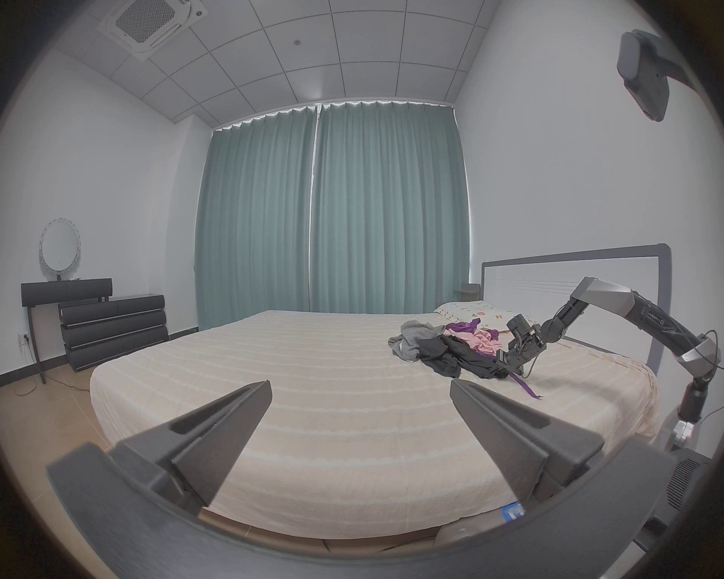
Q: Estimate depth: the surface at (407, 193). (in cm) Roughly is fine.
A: 189 centimeters
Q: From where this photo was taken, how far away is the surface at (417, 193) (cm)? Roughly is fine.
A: 189 centimeters
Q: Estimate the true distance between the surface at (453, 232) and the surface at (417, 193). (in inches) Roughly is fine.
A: 22 inches
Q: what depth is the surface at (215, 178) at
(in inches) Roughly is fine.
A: 78 inches
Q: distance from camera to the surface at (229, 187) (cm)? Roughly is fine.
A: 198 centimeters
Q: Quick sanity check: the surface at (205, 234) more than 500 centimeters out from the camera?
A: nope
